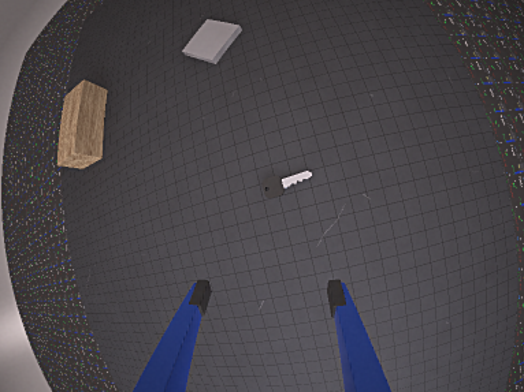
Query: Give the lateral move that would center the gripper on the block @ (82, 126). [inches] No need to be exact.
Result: 11 in left
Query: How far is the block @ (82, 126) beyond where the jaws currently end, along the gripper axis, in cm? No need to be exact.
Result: 18 cm
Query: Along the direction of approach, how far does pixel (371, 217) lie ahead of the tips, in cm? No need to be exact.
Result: 9 cm
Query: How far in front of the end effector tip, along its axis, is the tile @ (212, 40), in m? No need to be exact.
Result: 0.21 m
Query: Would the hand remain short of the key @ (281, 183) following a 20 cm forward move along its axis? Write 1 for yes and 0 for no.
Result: 0
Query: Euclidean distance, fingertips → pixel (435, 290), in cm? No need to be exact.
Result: 17 cm
